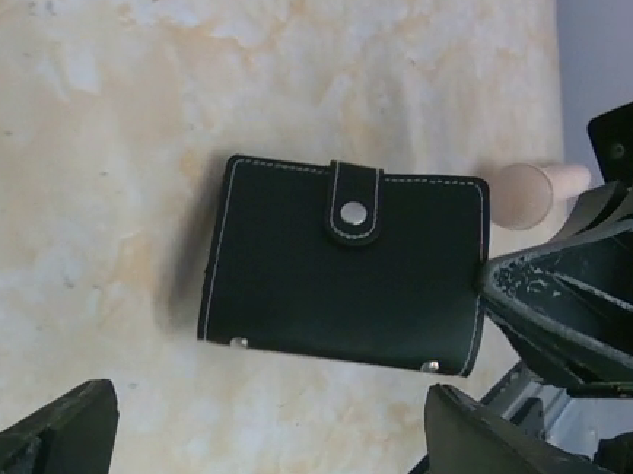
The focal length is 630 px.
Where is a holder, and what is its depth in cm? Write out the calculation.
Position in the image: (344, 266)
Endpoints: (211, 243), (477, 278)
Size in the image = √((477 - 211)² + (278 - 243)²) = 268 px
Actual size ≈ 10.1 cm
Depth = focal length × actual size / size in the image = 630 × 10.1 / 268 = 23.7 cm
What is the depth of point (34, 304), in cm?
20.1
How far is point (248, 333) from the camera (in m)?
0.234
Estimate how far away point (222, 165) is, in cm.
26.3
